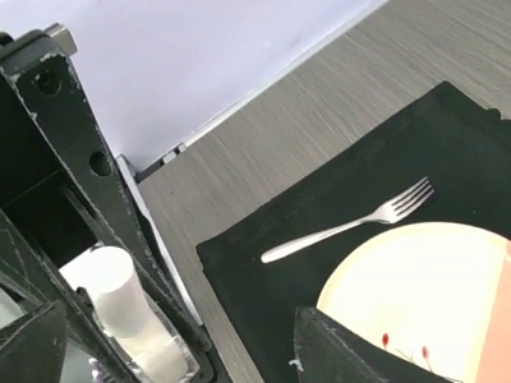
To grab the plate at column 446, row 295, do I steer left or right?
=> right
